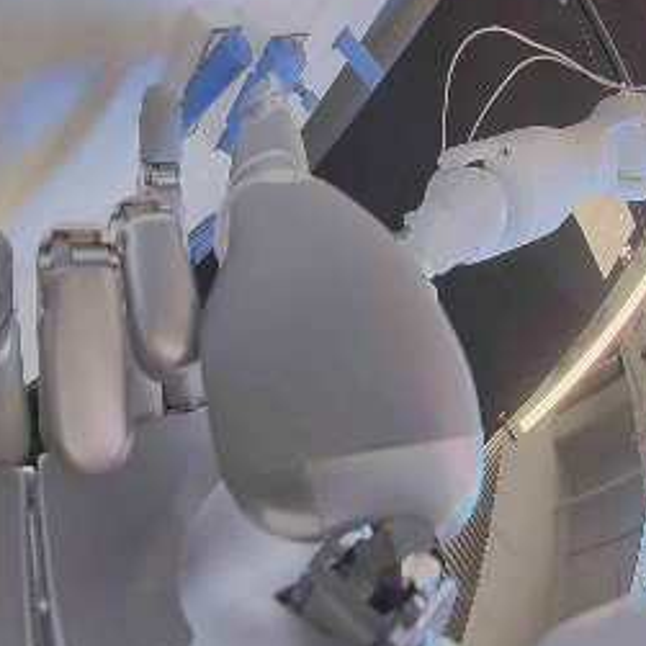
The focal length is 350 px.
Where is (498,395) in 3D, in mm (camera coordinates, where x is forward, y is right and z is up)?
(1232, 631, -229)

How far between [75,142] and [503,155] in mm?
437

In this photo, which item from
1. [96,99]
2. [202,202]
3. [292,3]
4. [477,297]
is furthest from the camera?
[477,297]

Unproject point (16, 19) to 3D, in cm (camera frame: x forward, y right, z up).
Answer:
(4.6, -7.2, 5.6)

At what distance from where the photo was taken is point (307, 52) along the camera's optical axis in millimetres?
215

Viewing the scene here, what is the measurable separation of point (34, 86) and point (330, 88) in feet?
1.19

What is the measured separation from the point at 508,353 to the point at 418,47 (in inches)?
34.17

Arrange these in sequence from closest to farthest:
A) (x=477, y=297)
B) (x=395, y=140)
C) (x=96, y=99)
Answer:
(x=96, y=99), (x=395, y=140), (x=477, y=297)

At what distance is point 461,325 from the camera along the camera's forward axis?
3.822ft

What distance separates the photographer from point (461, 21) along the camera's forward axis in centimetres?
59.8

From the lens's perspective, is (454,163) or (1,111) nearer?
(1,111)

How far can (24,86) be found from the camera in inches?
2.44

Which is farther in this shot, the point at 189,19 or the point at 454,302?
the point at 454,302

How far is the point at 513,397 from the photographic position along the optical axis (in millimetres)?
1224

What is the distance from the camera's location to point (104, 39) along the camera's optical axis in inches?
2.97

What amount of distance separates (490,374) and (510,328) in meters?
0.15

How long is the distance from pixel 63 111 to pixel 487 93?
2.596ft

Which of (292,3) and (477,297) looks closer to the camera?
(292,3)

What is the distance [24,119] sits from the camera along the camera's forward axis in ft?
0.23

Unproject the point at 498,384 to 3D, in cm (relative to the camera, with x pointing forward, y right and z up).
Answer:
(121.7, 62.2, -19.7)

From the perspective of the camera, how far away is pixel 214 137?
6.33 inches

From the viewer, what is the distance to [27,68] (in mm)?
58

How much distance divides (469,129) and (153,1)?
2.504 ft
